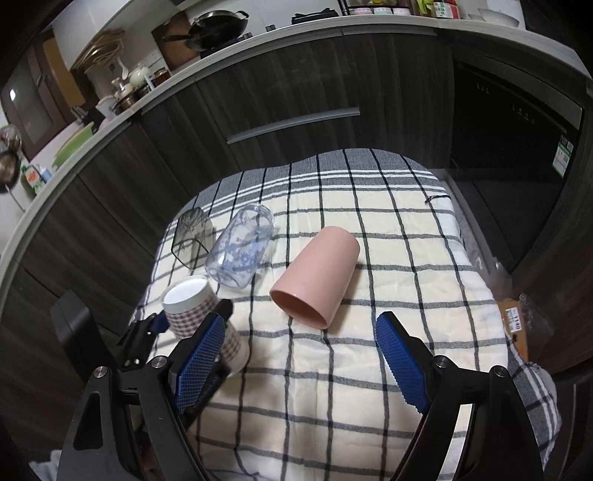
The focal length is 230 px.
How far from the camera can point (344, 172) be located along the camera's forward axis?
1.390 ft

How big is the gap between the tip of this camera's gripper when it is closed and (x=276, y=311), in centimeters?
16.9

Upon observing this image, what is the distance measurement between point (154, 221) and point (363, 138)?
3.414 ft

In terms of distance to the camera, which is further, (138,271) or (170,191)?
(170,191)

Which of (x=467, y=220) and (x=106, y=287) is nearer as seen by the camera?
(x=106, y=287)

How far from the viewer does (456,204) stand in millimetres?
849

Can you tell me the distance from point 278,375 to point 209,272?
16.7 cm

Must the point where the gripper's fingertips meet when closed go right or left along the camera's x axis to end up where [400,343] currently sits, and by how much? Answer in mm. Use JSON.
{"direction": "right", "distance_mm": 41}

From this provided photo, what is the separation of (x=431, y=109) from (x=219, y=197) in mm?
883

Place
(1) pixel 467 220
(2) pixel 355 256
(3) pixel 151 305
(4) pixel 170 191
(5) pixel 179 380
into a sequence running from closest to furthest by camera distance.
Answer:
(5) pixel 179 380
(2) pixel 355 256
(3) pixel 151 305
(1) pixel 467 220
(4) pixel 170 191

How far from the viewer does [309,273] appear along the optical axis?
22.9 cm

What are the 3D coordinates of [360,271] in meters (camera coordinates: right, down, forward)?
(0.079, 0.022, 0.292)

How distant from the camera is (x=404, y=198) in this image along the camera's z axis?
0.344 metres

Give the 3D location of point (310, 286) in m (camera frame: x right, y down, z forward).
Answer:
(0.010, 0.032, 0.220)

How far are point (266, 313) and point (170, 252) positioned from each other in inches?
11.13

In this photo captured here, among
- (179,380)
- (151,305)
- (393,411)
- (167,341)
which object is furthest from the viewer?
(151,305)

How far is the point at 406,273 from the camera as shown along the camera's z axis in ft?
0.885

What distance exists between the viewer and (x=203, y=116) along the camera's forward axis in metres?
0.804

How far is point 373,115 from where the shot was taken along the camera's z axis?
30.25 inches

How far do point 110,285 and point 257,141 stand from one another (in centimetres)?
87.6

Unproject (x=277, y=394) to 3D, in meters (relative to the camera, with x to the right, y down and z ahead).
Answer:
(-0.026, 0.159, 0.223)

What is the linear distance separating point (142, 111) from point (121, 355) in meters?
1.132

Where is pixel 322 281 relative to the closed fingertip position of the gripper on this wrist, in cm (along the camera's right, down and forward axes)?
(2.1, -1.0, 9.7)

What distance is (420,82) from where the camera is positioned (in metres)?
0.601

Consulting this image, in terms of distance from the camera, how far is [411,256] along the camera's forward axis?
282mm

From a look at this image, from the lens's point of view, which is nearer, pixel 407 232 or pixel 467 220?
pixel 407 232

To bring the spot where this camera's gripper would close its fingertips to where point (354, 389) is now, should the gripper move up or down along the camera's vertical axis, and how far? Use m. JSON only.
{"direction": "down", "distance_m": 0.107}
